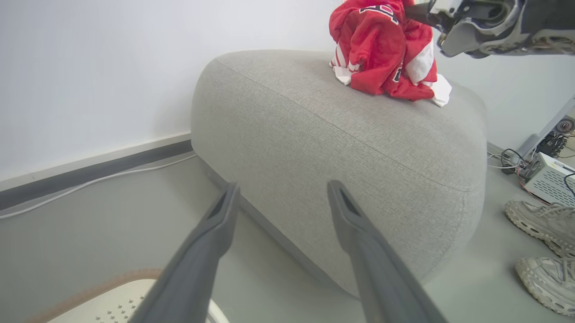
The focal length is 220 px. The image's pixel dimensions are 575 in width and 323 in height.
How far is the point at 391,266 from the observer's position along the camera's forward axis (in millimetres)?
63

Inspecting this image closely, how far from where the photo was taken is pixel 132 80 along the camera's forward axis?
0.498 metres

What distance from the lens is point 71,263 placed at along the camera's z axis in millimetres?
379

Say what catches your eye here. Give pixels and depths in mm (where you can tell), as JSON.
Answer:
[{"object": "thin cable", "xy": [122, 173]}, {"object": "red clothing", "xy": [382, 50], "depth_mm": 343}]

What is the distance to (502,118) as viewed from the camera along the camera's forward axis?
120.7 cm

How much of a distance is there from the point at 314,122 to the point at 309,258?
237 mm

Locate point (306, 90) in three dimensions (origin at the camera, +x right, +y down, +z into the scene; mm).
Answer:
(28, -131, 356)

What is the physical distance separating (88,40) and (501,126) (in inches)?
71.20

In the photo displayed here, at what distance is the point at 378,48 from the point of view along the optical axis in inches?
13.58

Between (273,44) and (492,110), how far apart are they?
4.275 feet

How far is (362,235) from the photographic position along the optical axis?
75mm

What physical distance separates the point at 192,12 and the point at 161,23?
7.9cm

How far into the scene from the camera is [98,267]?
1.274 ft

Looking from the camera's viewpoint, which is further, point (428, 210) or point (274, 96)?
point (274, 96)

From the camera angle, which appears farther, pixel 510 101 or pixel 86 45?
pixel 510 101

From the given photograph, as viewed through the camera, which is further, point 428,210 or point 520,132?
point 520,132

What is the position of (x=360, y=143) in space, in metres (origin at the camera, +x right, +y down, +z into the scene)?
(0.096, -0.037, 0.295)

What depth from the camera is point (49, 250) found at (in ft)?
1.255
